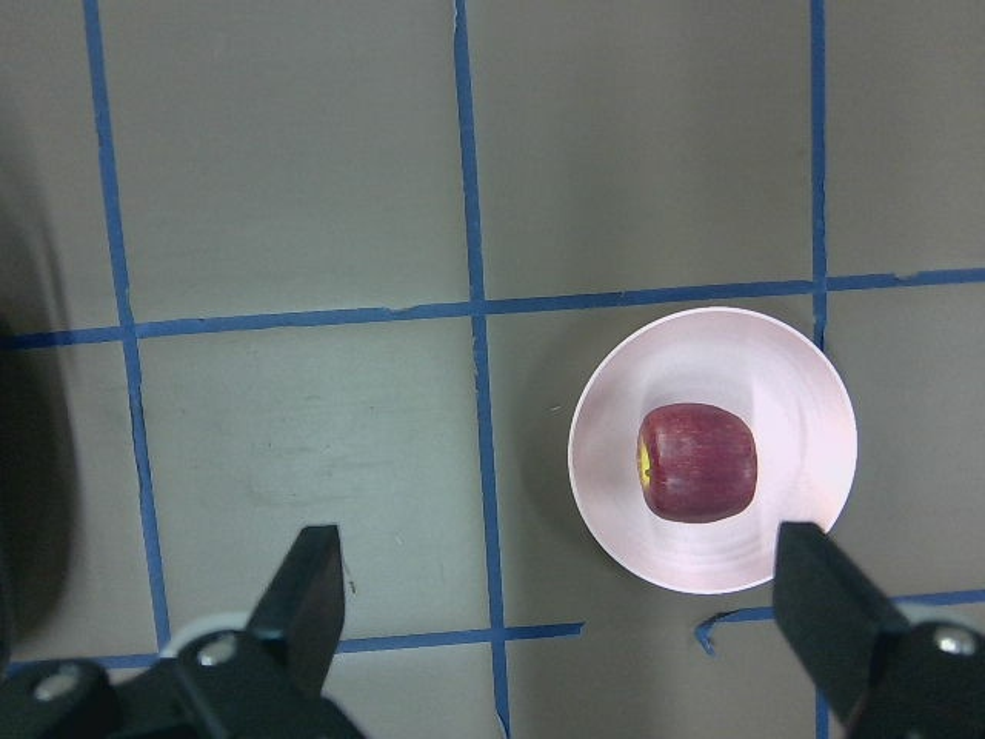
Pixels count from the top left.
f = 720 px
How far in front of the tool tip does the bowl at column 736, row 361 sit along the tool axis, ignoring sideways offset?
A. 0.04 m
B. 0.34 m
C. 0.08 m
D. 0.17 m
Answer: B
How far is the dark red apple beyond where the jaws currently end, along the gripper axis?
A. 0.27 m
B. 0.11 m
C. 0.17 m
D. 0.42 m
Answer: A
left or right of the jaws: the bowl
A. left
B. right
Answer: B
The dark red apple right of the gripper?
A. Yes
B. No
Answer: A
